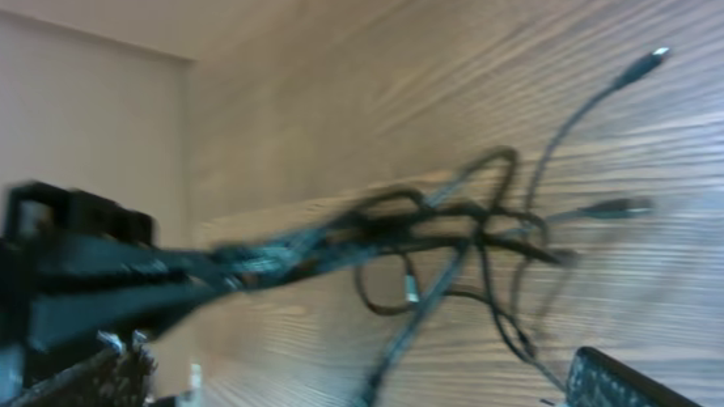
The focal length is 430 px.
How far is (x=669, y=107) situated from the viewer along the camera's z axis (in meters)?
0.309

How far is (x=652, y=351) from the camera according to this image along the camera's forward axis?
0.313 m

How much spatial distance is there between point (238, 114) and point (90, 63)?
0.362 meters

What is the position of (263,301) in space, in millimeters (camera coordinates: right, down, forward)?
(-173, 173, 747)

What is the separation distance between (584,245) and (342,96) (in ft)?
1.210

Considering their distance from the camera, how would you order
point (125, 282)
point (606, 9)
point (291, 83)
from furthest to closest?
point (291, 83), point (606, 9), point (125, 282)

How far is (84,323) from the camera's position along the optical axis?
171 mm

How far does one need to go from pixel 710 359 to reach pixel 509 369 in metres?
0.157

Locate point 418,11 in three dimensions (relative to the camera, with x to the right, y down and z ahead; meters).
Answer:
(0.065, -0.221, 0.490)

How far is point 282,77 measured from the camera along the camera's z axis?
710mm

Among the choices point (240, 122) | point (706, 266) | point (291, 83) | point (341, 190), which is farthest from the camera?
point (240, 122)

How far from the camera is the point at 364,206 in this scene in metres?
0.553

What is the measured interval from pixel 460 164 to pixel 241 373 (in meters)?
0.616

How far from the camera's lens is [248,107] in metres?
0.797

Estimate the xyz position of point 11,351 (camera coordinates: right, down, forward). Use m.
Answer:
(-0.140, 0.059, 0.168)

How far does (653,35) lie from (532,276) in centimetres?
21.4

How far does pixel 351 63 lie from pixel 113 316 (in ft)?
1.561

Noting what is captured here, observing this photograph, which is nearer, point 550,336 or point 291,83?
point 550,336

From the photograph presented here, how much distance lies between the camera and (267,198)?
0.739 m

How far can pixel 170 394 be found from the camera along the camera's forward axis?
928mm

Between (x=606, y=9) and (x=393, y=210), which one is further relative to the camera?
(x=393, y=210)

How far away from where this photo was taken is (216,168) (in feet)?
2.957

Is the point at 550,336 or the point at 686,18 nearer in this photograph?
the point at 686,18
